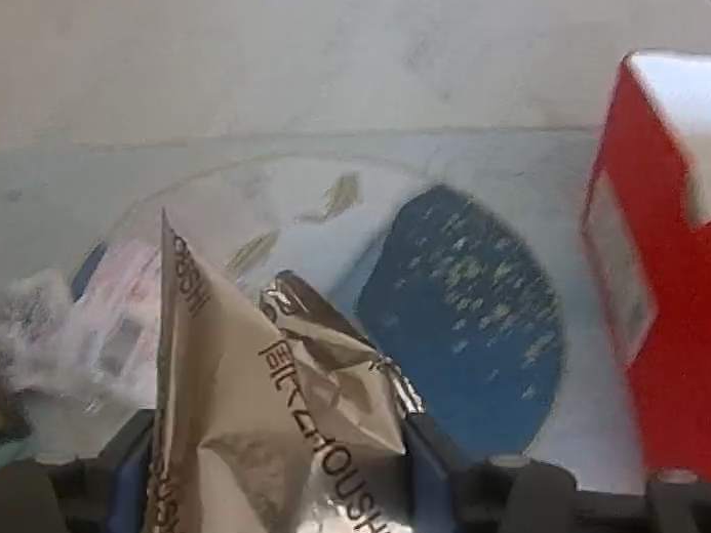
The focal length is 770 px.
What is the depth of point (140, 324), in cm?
30.9
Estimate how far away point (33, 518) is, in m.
0.08
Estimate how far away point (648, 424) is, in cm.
29.1
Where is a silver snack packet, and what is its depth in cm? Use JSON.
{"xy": [277, 480], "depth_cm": 11.9}
